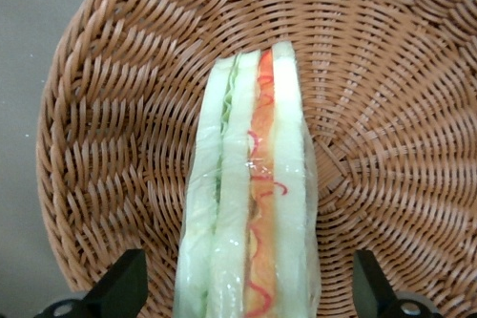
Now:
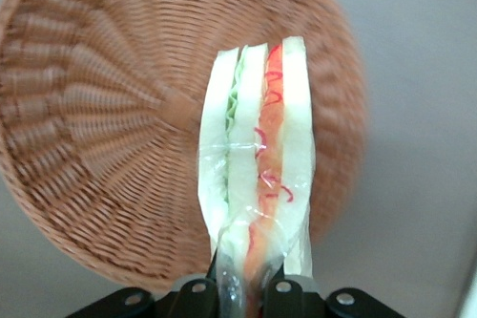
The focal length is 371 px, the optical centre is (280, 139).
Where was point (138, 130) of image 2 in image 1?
hidden
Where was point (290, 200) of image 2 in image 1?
moved
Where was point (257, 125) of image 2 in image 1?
moved
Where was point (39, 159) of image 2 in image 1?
[97, 190]
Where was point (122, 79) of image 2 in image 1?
hidden
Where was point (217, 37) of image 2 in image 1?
[392, 85]
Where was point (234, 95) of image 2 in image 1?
moved
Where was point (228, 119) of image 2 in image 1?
moved
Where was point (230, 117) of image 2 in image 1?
moved
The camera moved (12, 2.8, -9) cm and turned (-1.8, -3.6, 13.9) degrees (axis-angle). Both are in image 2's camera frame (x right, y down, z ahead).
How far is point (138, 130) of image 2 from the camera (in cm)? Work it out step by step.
Match in image 1: hidden, so can't triangulate
Depth by eye ≈ 32.6 cm
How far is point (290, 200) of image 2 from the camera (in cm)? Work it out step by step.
Match in image 1: it moved, so can't triangulate
Depth by eye ≈ 14.2 cm
